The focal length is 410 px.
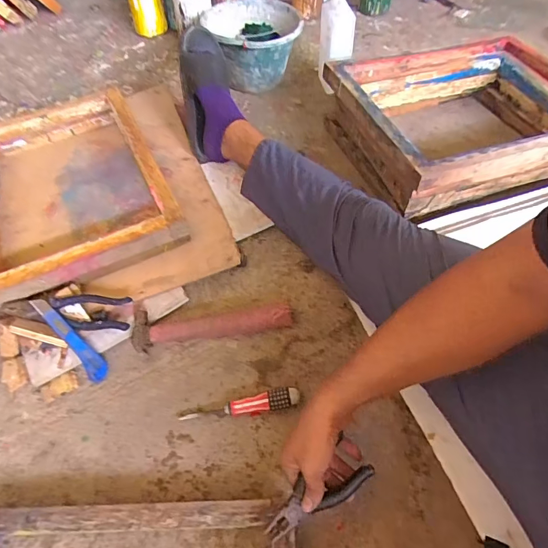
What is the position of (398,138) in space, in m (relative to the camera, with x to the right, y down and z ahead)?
(0.217, -0.237, 0.708)

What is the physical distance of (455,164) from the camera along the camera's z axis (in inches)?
26.43

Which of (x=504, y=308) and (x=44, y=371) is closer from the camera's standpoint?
(x=504, y=308)

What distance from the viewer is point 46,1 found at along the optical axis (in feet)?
3.861

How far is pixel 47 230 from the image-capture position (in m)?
0.777

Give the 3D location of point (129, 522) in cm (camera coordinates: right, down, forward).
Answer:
(-17.7, 30.3, 51.3)

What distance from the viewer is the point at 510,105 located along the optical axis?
90.3 cm

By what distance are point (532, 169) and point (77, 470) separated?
0.902 meters

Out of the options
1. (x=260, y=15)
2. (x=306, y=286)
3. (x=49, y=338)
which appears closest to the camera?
(x=49, y=338)

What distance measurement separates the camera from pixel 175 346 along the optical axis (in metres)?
0.679

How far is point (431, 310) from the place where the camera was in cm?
40.5

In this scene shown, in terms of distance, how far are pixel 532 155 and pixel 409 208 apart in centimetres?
21.8

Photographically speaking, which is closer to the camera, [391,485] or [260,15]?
[391,485]

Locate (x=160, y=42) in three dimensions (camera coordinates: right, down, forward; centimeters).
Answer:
(-32.2, -66.0, 113.7)

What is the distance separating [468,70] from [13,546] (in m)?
1.176

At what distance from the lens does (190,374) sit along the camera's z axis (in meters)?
0.654

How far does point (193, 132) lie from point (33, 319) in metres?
0.472

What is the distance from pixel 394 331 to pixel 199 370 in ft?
1.141

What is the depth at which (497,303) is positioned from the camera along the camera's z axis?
1.225ft

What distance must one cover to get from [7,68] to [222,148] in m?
0.728

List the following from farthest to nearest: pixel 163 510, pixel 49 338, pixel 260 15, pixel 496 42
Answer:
pixel 260 15, pixel 496 42, pixel 49 338, pixel 163 510

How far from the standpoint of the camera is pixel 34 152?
2.892 feet

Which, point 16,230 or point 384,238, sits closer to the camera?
point 384,238
